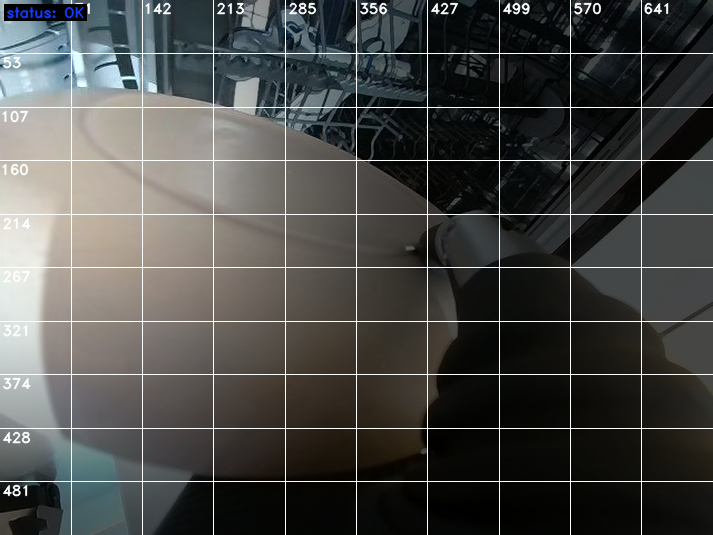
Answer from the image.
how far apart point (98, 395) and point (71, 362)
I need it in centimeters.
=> 0.8 centimeters
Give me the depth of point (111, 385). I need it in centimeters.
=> 6.2 centimeters
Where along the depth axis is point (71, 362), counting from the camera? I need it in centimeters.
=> 6.2 centimeters
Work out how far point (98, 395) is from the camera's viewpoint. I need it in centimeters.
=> 6.1 centimeters
